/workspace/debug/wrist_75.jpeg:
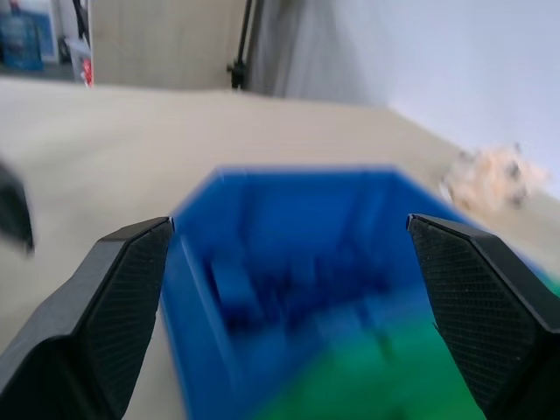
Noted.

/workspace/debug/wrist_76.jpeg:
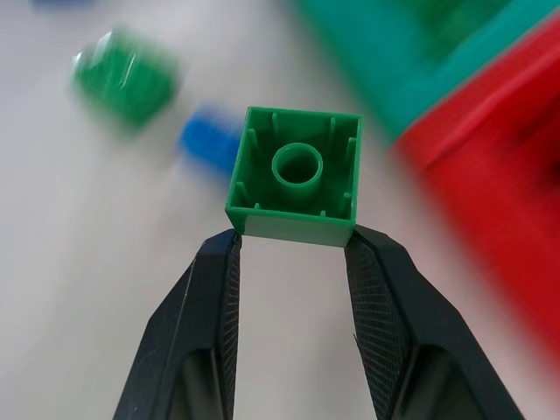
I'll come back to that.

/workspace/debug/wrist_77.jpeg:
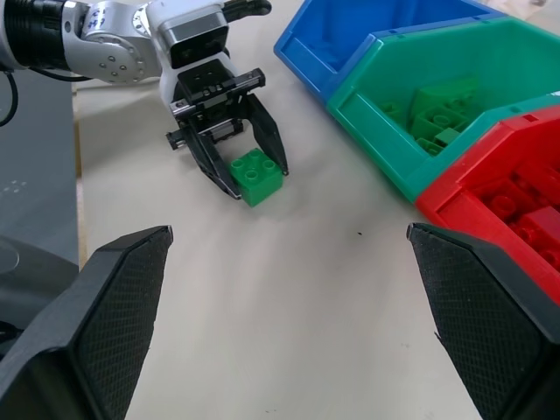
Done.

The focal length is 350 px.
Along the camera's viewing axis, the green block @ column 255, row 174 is 25 cm out.
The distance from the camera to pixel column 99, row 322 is 6 cm.
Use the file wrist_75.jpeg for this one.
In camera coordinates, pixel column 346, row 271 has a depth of 26 cm.
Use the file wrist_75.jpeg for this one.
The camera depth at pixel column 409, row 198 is 24 cm.
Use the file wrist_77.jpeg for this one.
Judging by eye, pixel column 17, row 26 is 27 cm from the camera.
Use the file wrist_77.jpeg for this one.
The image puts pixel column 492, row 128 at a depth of 20 cm.
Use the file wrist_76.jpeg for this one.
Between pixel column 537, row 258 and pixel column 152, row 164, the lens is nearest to pixel column 537, row 258.
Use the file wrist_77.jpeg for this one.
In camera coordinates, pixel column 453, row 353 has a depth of 8 cm.
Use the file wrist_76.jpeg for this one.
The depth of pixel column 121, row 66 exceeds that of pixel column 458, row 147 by 3 cm.
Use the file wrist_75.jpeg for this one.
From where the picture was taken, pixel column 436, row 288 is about 9 cm away.
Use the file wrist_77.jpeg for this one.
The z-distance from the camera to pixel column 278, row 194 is 27 cm.
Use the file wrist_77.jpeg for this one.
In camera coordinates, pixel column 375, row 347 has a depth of 19 cm.
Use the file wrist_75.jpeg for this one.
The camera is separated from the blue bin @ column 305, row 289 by 23 cm.
